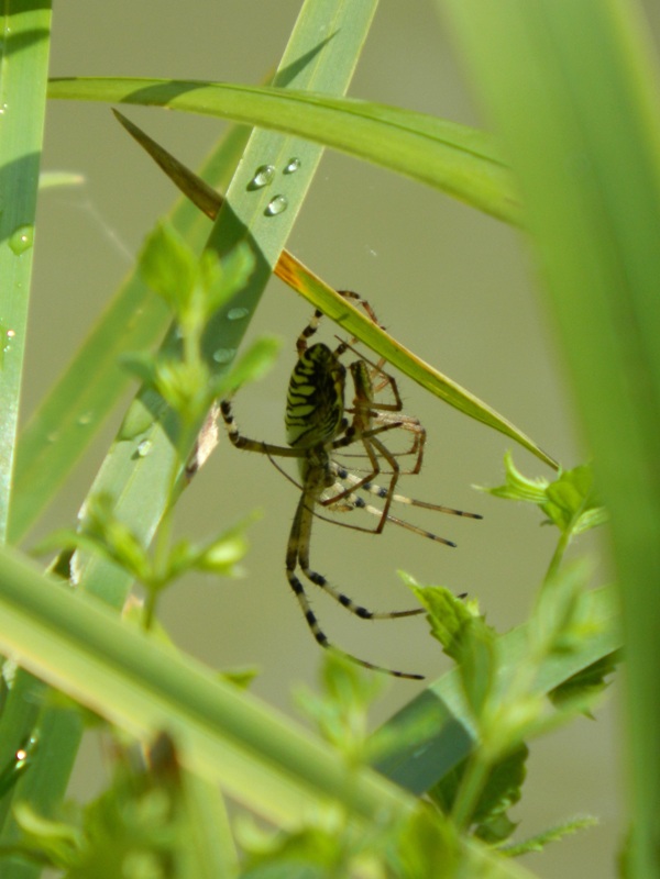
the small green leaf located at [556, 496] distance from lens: 0.191 m
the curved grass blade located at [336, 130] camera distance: 0.196 m
